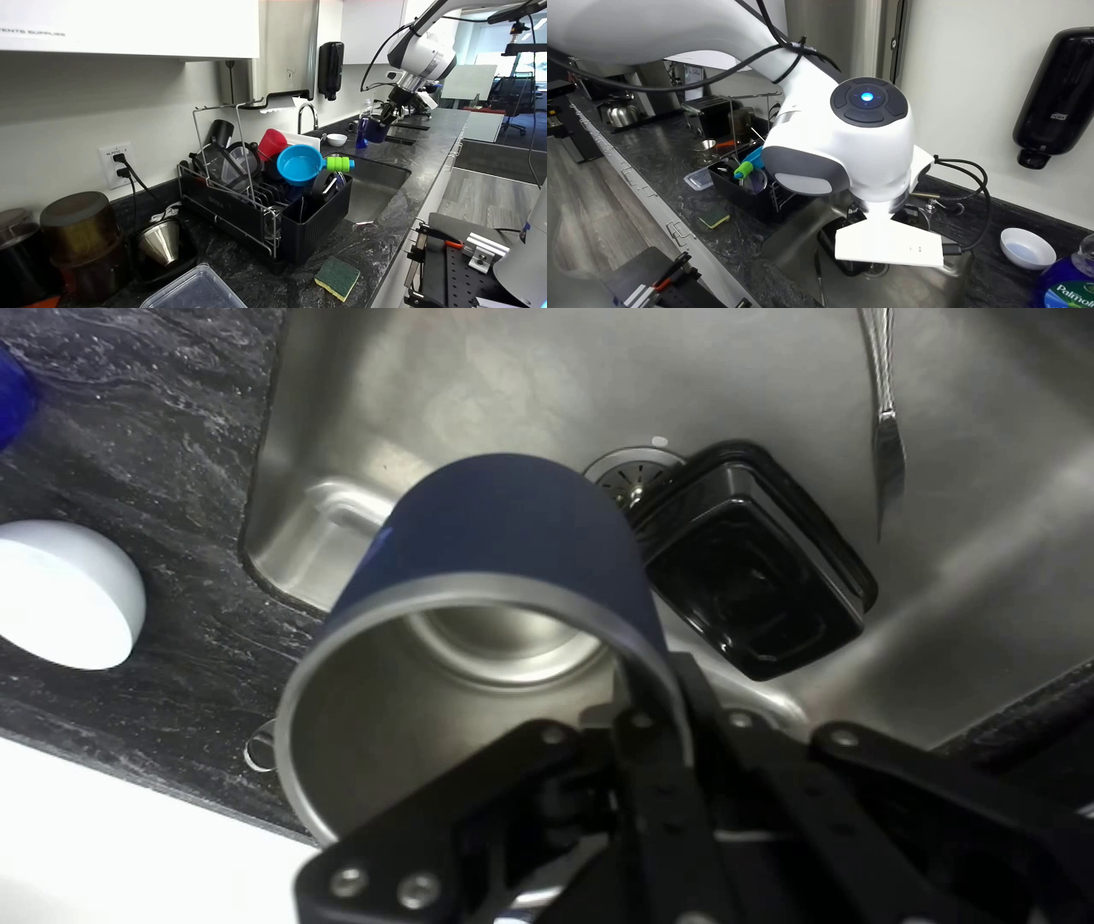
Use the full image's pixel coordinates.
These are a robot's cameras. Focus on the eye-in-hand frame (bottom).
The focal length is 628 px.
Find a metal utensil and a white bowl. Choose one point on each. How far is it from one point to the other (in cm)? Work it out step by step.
Metal utensil: pixel (885, 420), depth ≈ 45.1 cm
White bowl: pixel (77, 595), depth ≈ 42.0 cm
Gap across the image ≈ 56.9 cm
Depth gap = 45.1 - 42.0 = 3.1 cm
Distance = sqrt(gap across the image^2 + depth gap^2) = sqrt(56.9^2 + 3.1^2) = 57.0 cm
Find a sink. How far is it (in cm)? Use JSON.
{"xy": [513, 386], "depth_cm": 47.4}
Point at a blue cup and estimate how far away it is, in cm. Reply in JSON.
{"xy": [513, 523], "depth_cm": 14.5}
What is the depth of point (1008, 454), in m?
0.454
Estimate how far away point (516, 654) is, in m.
0.223
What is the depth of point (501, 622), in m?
0.221
